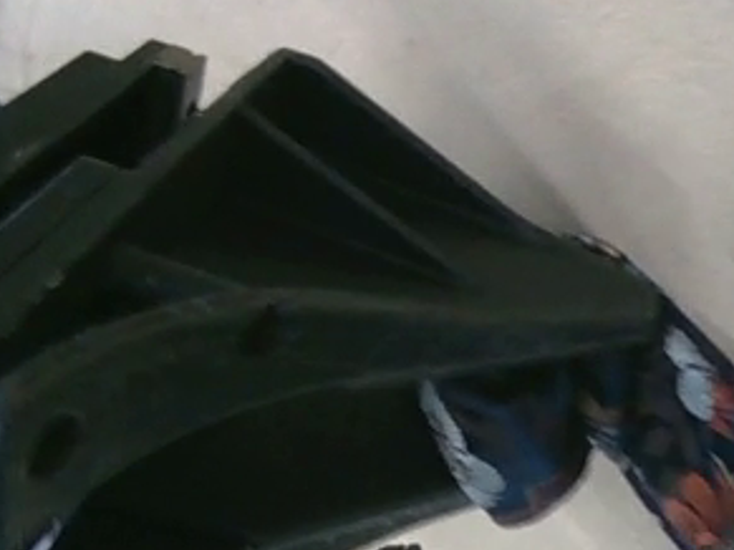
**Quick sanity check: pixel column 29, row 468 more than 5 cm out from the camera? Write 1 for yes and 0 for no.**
1

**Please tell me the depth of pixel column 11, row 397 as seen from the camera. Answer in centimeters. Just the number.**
12

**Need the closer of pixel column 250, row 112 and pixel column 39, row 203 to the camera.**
pixel column 39, row 203

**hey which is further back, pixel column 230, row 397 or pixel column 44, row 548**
pixel column 44, row 548

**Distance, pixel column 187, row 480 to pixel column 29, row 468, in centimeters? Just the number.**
6

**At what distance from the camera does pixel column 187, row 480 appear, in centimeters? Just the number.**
18

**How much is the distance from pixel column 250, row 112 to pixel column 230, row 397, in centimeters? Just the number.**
5

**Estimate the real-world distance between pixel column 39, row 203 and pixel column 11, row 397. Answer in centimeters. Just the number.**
4

